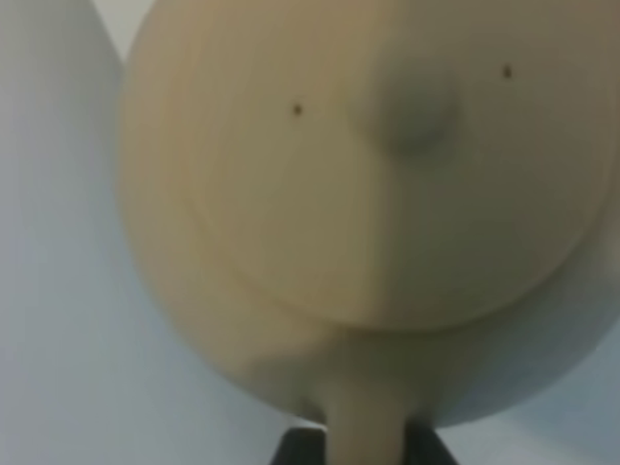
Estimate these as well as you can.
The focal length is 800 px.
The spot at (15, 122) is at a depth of 10in.
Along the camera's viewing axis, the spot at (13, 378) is 11in out.
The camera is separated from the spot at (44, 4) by 10in.
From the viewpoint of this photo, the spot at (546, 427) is 8in away.
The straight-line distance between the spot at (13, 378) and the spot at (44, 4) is 5in.
